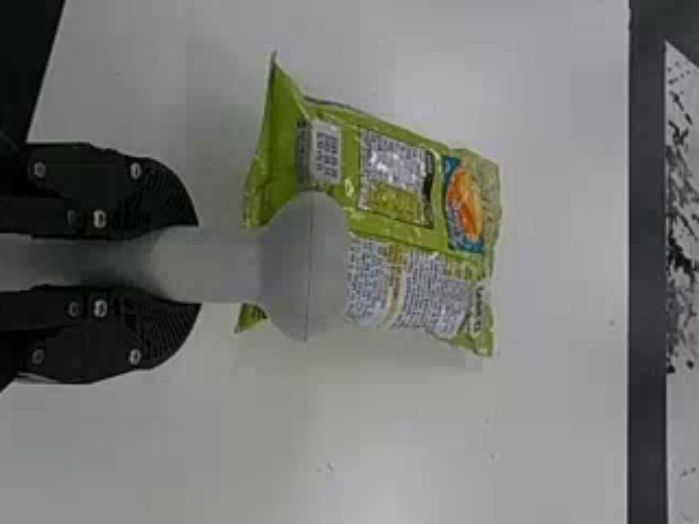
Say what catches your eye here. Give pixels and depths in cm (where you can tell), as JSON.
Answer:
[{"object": "scanner", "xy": [302, 267]}, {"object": "green bag", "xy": [396, 223], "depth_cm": 31.1}]

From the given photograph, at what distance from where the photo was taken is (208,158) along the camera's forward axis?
1.015 feet

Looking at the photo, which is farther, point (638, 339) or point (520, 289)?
point (638, 339)

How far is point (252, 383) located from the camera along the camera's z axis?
308 millimetres

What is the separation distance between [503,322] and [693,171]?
8.421ft

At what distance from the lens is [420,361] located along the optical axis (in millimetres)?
383

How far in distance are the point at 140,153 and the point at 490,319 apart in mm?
295

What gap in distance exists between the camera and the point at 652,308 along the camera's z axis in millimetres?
2041

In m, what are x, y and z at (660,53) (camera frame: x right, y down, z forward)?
(1.526, -1.025, 2.329)

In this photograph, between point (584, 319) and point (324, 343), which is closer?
point (324, 343)

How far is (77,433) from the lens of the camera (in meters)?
0.25

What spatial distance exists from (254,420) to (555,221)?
367 millimetres

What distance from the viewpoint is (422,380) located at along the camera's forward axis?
0.38 metres

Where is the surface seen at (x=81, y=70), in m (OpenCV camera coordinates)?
(-0.158, -0.113, 0.274)

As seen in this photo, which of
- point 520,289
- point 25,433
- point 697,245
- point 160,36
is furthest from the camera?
point 697,245

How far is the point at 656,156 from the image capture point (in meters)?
2.20

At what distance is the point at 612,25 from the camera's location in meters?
0.61

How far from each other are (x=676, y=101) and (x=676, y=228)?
667 millimetres
